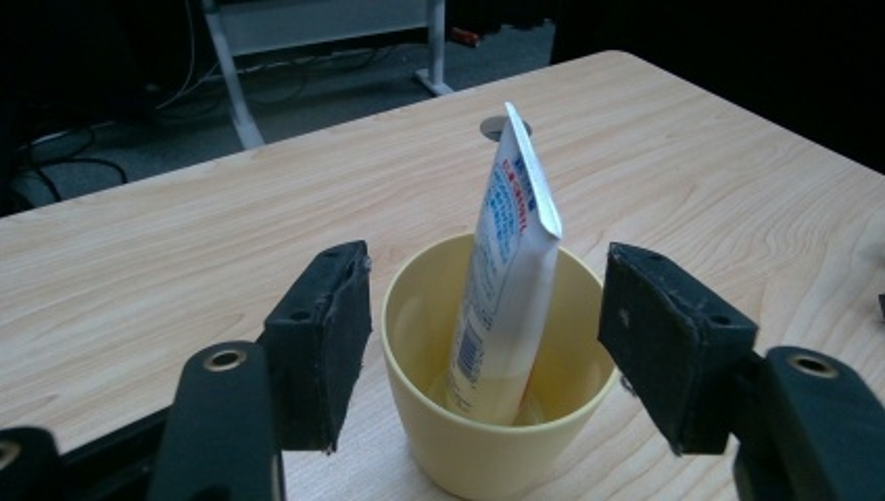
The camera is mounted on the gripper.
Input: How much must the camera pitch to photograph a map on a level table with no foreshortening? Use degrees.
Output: 44
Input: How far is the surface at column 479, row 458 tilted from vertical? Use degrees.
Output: 4
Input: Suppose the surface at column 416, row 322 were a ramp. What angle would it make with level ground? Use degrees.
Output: 84
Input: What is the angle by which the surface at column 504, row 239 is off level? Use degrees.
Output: 69
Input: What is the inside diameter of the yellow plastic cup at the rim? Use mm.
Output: 80
